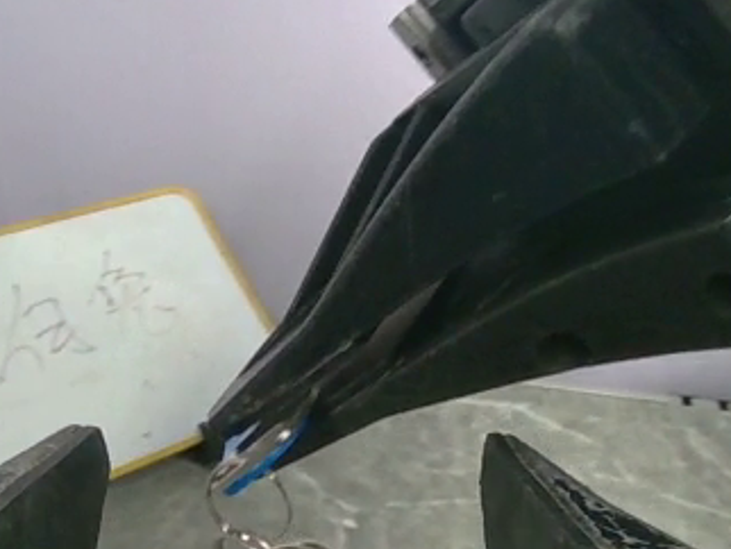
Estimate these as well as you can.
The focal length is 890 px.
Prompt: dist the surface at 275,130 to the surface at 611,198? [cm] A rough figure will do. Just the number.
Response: 64

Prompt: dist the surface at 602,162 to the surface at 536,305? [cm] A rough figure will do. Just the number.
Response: 3

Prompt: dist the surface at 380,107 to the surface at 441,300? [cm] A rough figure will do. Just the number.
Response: 59

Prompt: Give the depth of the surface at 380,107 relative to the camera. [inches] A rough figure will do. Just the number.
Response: 29

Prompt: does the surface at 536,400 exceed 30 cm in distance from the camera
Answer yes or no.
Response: Yes

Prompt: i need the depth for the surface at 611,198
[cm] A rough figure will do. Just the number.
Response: 13

